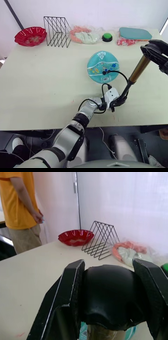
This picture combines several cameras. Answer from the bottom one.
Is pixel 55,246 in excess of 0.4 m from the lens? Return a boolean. true
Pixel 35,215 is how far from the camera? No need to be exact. Around 1.16 m.
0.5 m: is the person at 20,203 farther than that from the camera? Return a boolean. true
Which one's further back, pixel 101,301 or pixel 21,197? Farther: pixel 21,197
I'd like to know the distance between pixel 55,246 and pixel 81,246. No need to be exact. About 0.16 m.
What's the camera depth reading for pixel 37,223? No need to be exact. 1.20 m from the camera.
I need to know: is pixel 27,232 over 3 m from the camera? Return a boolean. false
